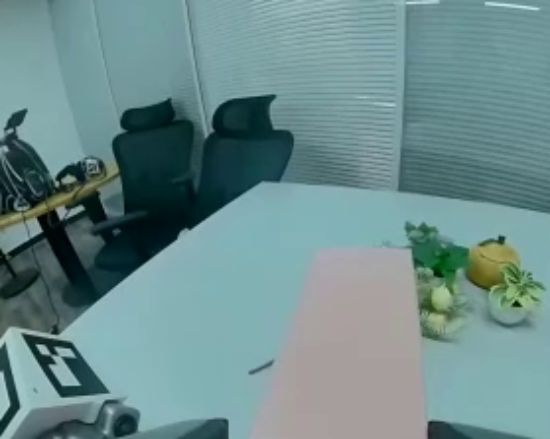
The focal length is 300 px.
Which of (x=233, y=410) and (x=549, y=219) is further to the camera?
(x=549, y=219)

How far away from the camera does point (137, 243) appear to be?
4.386ft

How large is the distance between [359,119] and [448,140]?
361 millimetres

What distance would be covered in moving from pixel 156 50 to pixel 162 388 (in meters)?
1.97

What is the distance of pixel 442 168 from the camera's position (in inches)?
40.90

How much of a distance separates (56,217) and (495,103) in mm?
2250

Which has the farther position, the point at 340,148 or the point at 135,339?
the point at 340,148

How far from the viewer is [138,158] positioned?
1763mm

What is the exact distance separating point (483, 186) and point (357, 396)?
116.6 centimetres

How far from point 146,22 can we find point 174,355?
6.669 feet

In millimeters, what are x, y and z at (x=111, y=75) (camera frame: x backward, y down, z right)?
(-2177, -1136, -1273)

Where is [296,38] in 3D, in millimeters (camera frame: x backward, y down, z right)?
(-1197, -766, 71)

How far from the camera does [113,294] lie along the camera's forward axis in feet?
1.96

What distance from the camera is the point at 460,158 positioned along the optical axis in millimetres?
984

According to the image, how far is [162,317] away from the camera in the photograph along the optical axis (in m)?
0.50

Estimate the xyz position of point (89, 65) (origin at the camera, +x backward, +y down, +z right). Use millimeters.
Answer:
(-2341, -1348, -1593)

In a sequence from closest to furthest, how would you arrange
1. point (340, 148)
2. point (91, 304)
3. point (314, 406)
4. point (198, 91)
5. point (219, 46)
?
point (314, 406), point (340, 148), point (219, 46), point (198, 91), point (91, 304)

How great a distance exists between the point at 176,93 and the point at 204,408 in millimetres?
1849

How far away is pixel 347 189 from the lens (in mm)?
921

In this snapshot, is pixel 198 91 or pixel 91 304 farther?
pixel 91 304

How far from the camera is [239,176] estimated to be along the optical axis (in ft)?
4.19

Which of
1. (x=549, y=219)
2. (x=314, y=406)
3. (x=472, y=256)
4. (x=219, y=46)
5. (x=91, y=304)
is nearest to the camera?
(x=314, y=406)

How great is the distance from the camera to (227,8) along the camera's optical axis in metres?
1.33
